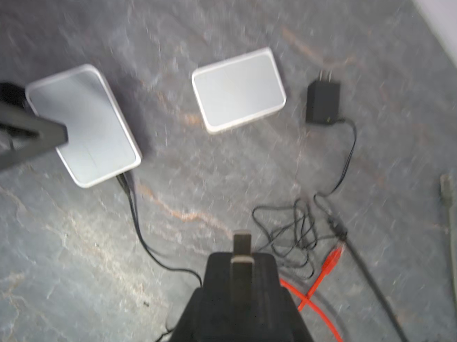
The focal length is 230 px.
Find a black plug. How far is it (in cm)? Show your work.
Pixel: (323, 93)
Endpoints: (321, 124), (324, 79)
Size in the image = sqrt((324 - 321)^2 + (124 - 79)^2) = 45 px
True size: about 5.4 cm
Distance from the camera = focal length * true size / size in the image = 230 * 5.4 / 45 = 27.6 cm
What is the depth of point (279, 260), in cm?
30.4
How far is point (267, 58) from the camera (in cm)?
28.8
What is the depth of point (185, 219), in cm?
28.8
